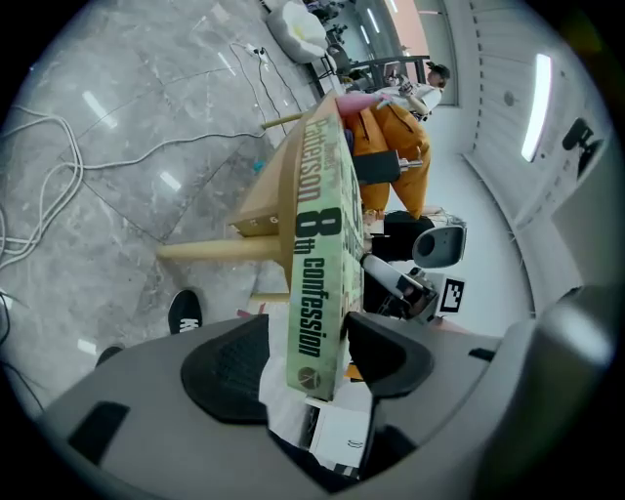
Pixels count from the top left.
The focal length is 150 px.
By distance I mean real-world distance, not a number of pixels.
1. How far does point column 420, row 194 sit from point column 202, row 179?
31.7in
2. I need the actual distance from point column 365, row 146 to point column 185, row 292, not the on-screen one.
26.8in
3. Tell me the distance between point column 365, row 268 and point column 255, row 294.
21.7in
4. Give me the depth of point column 344, row 114.
16.5in
5. Which has the larger depth value, point column 255, row 294 or point column 420, row 194?
point column 255, row 294
6. What's the distance to point column 185, row 292 from the camera position?
13.2in
7. From the camera, how far is point column 365, row 146?
15.1in
8. How far is point column 365, row 268 from where the picture was taken?
8.2in
